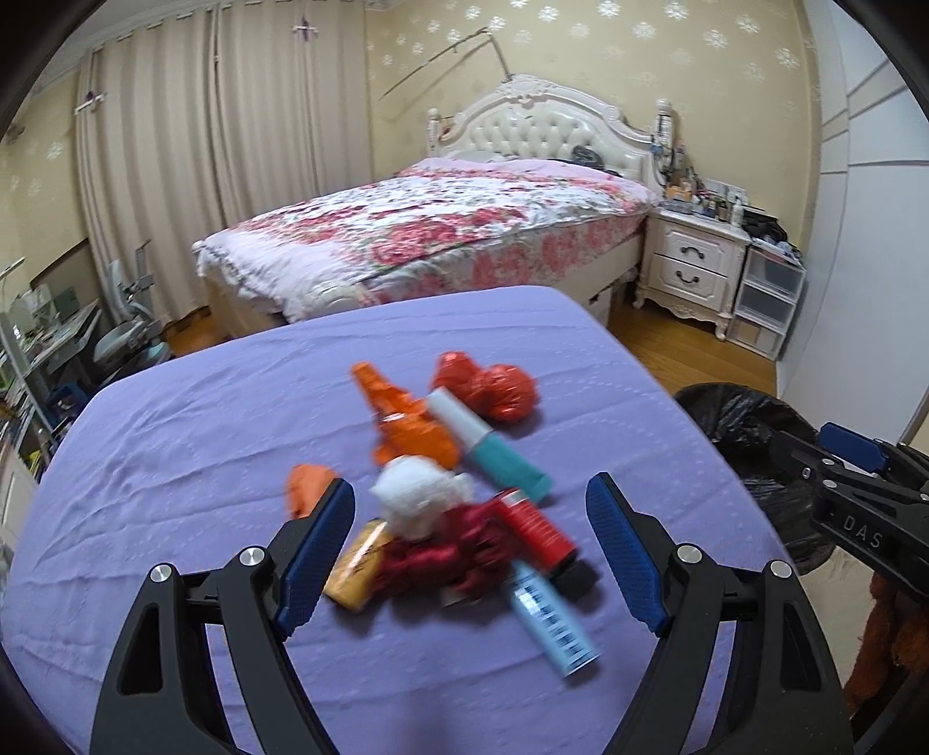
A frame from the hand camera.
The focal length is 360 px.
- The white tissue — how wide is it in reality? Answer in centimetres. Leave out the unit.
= 4
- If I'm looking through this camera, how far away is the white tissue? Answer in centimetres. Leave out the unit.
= 16
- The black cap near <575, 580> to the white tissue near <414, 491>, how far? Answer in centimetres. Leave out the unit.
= 9
